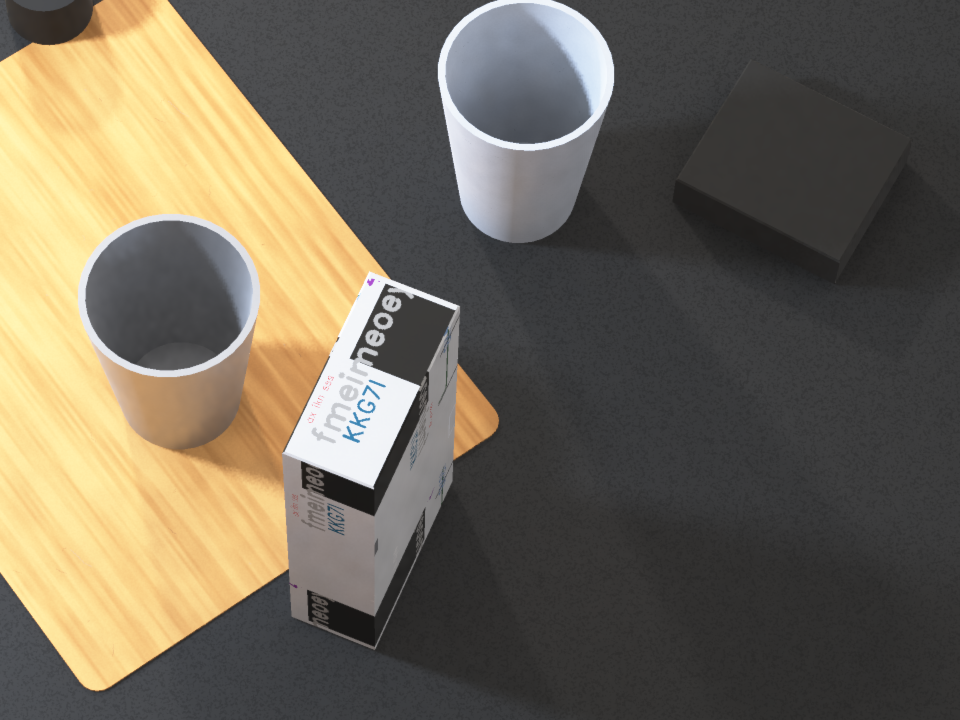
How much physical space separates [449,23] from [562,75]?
3.93 inches

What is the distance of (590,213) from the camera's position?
1.641 meters

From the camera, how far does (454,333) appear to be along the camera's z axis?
144.2 cm

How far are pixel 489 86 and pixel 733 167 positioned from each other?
11.3cm

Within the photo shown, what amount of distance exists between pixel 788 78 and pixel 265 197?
23.7cm

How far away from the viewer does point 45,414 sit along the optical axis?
62.70 inches

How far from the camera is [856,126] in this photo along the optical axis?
1.638 m

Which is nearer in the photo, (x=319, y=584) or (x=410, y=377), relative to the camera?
(x=410, y=377)

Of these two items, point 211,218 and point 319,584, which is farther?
point 211,218

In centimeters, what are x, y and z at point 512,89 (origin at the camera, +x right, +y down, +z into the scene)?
(1.4, -11.7, 161.7)

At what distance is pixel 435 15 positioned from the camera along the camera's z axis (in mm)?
1682

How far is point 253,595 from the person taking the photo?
1561 mm

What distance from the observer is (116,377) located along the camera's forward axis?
1.520 meters

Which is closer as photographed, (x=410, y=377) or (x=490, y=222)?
(x=410, y=377)

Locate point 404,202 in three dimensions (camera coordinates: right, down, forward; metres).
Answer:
(-0.033, -0.069, 1.641)

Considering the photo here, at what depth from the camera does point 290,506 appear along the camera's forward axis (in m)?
1.447

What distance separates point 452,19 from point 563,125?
0.296ft
